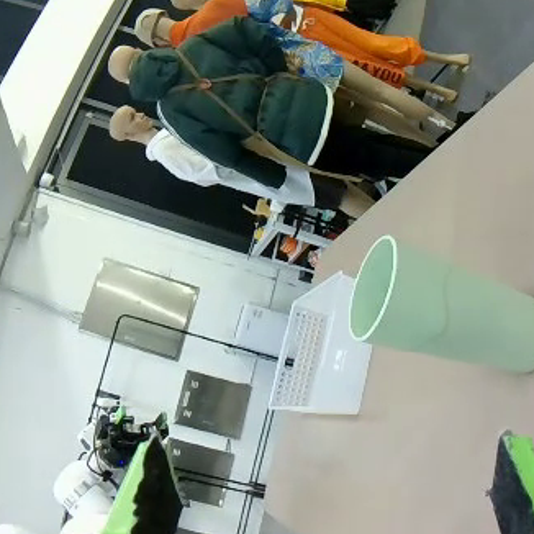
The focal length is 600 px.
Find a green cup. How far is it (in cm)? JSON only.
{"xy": [418, 303], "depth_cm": 43.1}
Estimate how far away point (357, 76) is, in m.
2.467
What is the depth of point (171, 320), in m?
4.143
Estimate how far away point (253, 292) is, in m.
4.379
